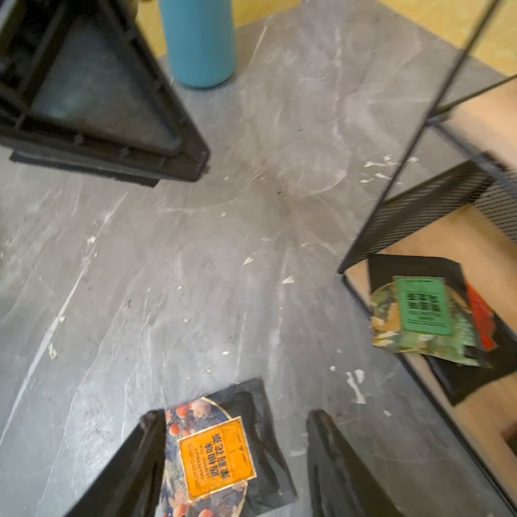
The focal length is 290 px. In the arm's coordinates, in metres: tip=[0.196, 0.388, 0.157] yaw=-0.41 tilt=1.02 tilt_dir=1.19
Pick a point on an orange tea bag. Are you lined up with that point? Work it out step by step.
Orange tea bag: at (217, 457)
Spot straight below the gripper: (243, 440)
Gap right in the image ≈ -0.019 m
Gap up in the image ≈ -0.009 m
Image right, in the arm's axes = (cos(yaw), sin(yaw)) = (cos(-0.41), sin(-0.41)) = (0.917, -0.399)
Image up, in the arm's axes = (-sin(yaw), cos(yaw)) = (0.399, 0.917)
Move = gap right * image right + gap up * image up = -0.019 * (0.917, -0.399) + (-0.009) * (0.399, 0.917) = (-0.021, -0.001) m
Goal = tip + move = (0.196, 0.388) + (-0.021, -0.001) = (0.175, 0.387) m
Length of the move = sqrt((-0.021)^2 + (-0.001)^2) = 0.021 m
Lined up (within 0.02 m)? 0.021 >= 0.02, so no
